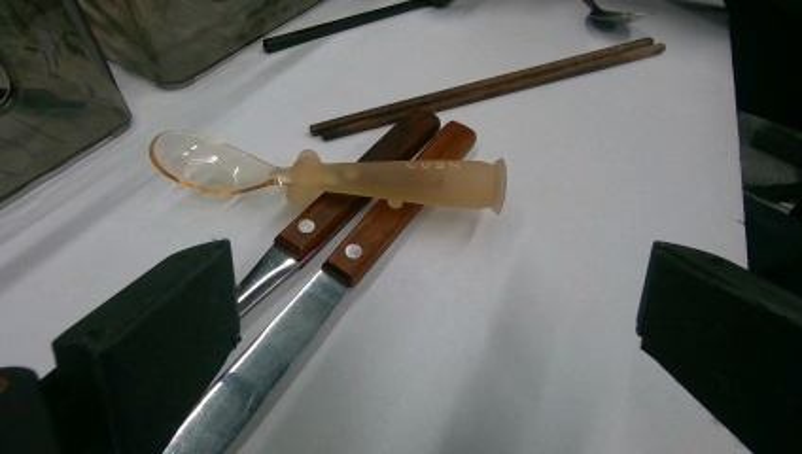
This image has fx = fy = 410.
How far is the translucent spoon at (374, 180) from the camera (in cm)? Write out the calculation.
Actual span ≈ 12.5 cm
Edge pixels: (152, 161), (503, 191)
Span in the image = √((503 − 152)² + (191 − 161)²) = 352 px
Distance = focal length × actual span ÷ span in the image = 410 × 12.5 ÷ 352 = 14.6 cm
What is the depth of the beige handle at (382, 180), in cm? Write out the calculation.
Actual span ≈ 7.8 cm
Edge pixels: (290, 177), (506, 185)
Span in the image = √((506 − 290)² + (185 − 177)²) = 216 px
Distance = focal length × actual span ÷ span in the image = 410 × 7.8 ÷ 216 = 14.8 cm
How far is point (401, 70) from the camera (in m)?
0.233
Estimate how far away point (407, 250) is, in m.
0.156
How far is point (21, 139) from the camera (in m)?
0.145
